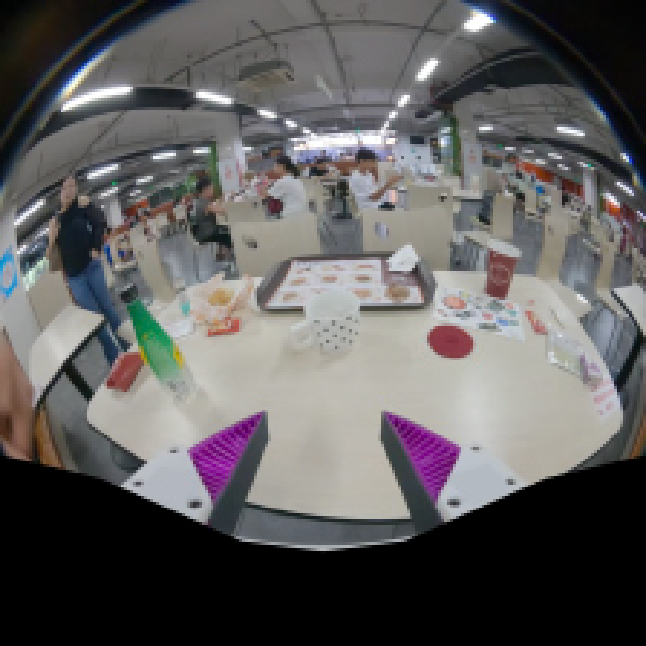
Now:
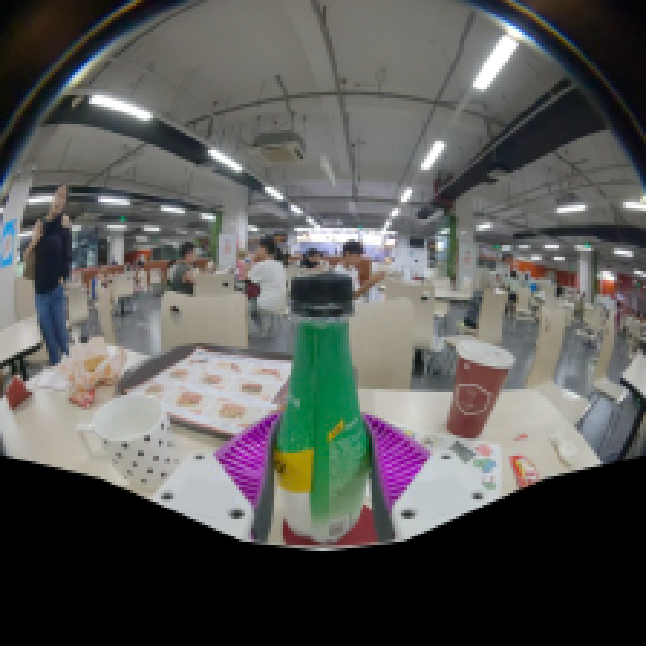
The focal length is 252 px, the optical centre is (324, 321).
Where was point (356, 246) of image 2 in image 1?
[368, 153]
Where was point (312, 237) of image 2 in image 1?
[310, 145]
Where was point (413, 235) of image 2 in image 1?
[413, 133]
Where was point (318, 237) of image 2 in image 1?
[316, 144]
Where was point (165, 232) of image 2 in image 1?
[159, 177]
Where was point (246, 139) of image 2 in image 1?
[231, 75]
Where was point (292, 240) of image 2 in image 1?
[290, 151]
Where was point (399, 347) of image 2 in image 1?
[439, 242]
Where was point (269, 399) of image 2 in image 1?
[379, 283]
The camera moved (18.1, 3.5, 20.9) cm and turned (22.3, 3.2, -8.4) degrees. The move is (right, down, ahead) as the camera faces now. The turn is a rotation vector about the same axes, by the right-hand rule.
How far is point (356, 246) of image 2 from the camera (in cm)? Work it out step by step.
In image 1: (368, 153)
Lens distortion: too large to triangulate
Estimated depth: about 233.2 cm
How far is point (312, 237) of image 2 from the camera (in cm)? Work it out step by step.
In image 1: (310, 145)
Lens distortion: too large to triangulate
Estimated depth: about 729.2 cm
